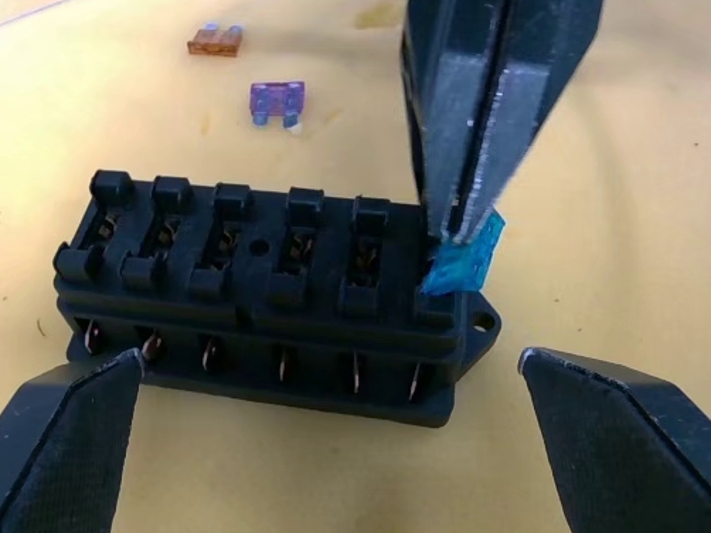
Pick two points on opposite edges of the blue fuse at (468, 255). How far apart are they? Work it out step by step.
Physical size ≈ 1.0 cm
Edge pixels: (443, 244), (489, 266)
Apparent size = √((489 − 443)² + (266 − 244)²) = 51 px
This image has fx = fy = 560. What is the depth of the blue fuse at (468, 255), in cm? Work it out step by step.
Depth = focal length × physical size ÷ apparent size = 560 × 1.0 ÷ 51 = 11.0 cm
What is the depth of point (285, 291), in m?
0.12
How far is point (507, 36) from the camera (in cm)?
9.3
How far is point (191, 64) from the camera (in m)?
0.22
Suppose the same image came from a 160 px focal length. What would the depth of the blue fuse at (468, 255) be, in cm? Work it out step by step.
Depth = focal length × physical size ÷ apparent size = 160 × 1.0 ÷ 51 = 3.1 cm
